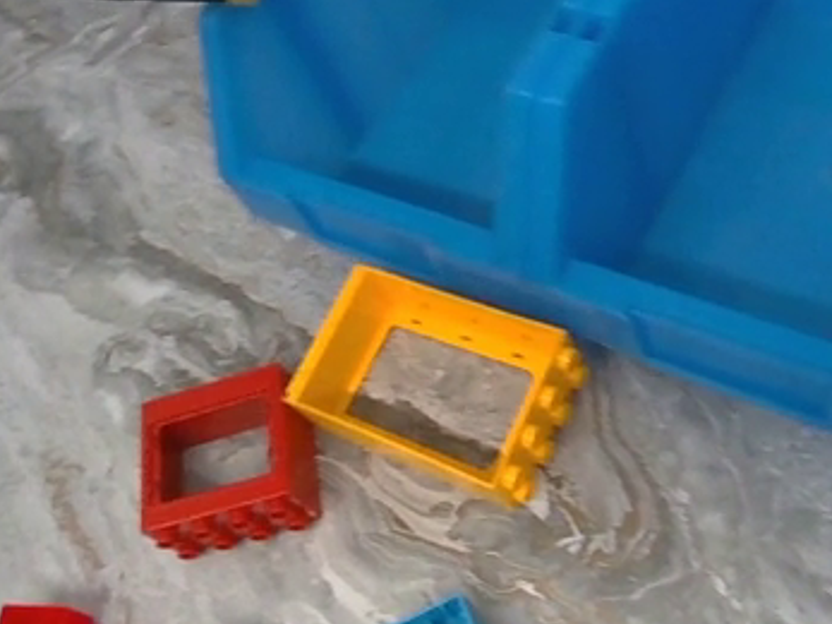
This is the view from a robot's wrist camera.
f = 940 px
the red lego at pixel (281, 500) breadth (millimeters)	69
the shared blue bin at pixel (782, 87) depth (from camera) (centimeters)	39.5
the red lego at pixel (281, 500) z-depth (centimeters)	35.1
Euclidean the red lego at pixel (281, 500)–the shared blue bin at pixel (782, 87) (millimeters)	268
